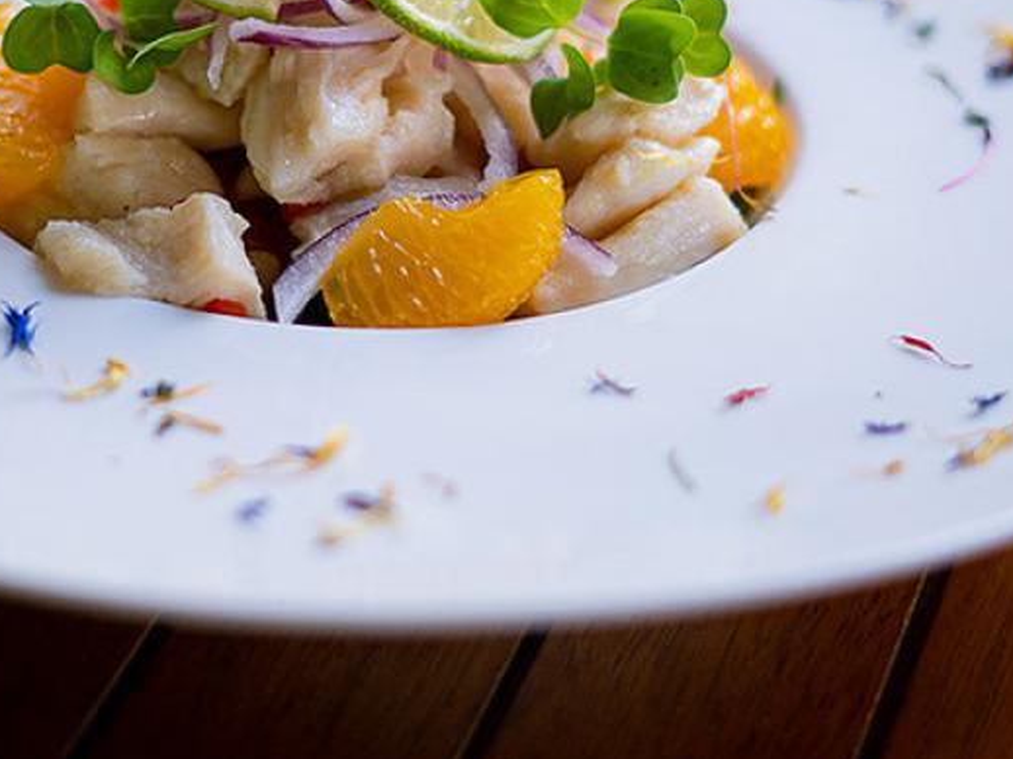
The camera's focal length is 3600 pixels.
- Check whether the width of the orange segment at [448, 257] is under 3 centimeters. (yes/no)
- yes
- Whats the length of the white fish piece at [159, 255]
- approximately 3.1 centimeters
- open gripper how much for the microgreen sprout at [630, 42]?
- approximately 2.3 centimeters
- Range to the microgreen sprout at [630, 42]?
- approximately 53.4 centimeters
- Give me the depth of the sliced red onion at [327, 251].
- approximately 52.1 centimeters
